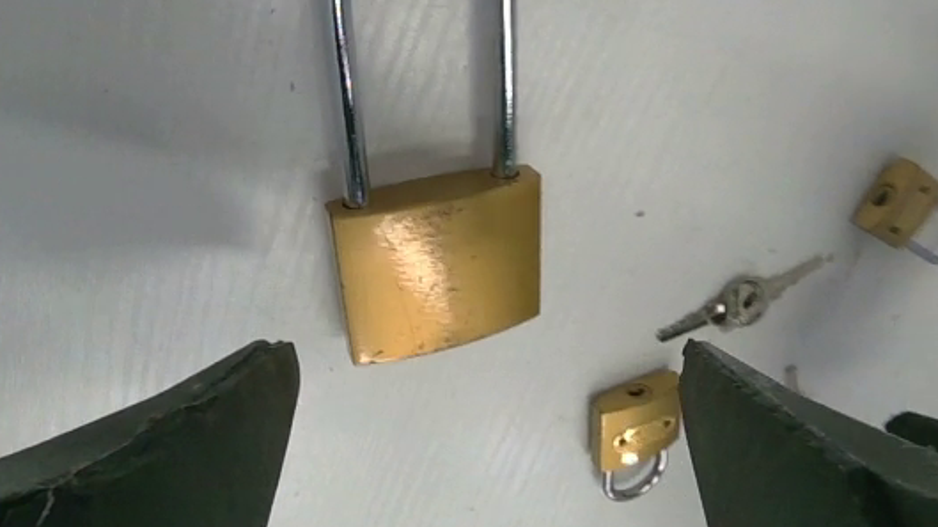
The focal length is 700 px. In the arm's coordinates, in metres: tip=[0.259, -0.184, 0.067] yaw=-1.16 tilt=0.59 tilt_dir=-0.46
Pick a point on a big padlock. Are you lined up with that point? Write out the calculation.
Big padlock: at (435, 252)
Spot straight below the gripper: (421, 277)
Error right in the image ≈ 0.005 m
Error up in the image ≈ 0.006 m
Image right, in the arm's axes = (cos(yaw), sin(yaw)) = (cos(-1.16), sin(-1.16)) = (0.399, -0.917)
Image up, in the arm's axes = (-sin(yaw), cos(yaw)) = (0.917, 0.399)
Move = error right × image right + error up × image up = 0.005 × (0.399, -0.917) + 0.006 × (0.917, 0.399) = (0.007, -0.002) m
New position = tip + move = (0.259, -0.184) + (0.007, -0.002) = (0.266, -0.186) m
Length of the move = √(0.007² + (-0.002)²) = 0.007 m
Lined up (within 0.02 m)? 0.007 < 0.02, so yes
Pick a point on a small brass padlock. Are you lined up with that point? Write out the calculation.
Small brass padlock: at (635, 414)
Spot straight below the gripper: (421, 277)
Error right in the image ≈ 0.081 m
Error up in the image ≈ -0.080 m
Image right, in the arm's axes = (cos(yaw), sin(yaw)) = (cos(-1.16), sin(-1.16)) = (0.399, -0.917)
Image up, in the arm's axes = (-sin(yaw), cos(yaw)) = (0.917, 0.399)
Move = error right × image right + error up × image up = 0.081 × (0.399, -0.917) + (-0.080) × (0.917, 0.399) = (-0.041, -0.106) m
New position = tip + move = (0.259, -0.184) + (-0.041, -0.106) = (0.218, -0.290) m
Length of the move = √((-0.041)² + (-0.106)²) = 0.114 m
Lined up (within 0.02 m)? 0.114 ≥ 0.02, so no
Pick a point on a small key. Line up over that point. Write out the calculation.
Small key: at (745, 297)
Spot straight below the gripper: (421, 277)
Error right in the image ≈ 0.132 m
Error up in the image ≈ -0.048 m
Image right, in the arm's axes = (cos(yaw), sin(yaw)) = (cos(-1.16), sin(-1.16)) = (0.399, -0.917)
Image up, in the arm's axes = (-sin(yaw), cos(yaw)) = (0.917, 0.399)
Move = error right × image right + error up × image up = 0.132 × (0.399, -0.917) + (-0.048) × (0.917, 0.399) = (0.009, -0.140) m
New position = tip + move = (0.259, -0.184) + (0.009, -0.140) = (0.268, -0.324) m
Length of the move = √(0.009² + (-0.140)²) = 0.140 m
Already lined up (within 0.02 m)? 0.140 ≥ 0.02, so no
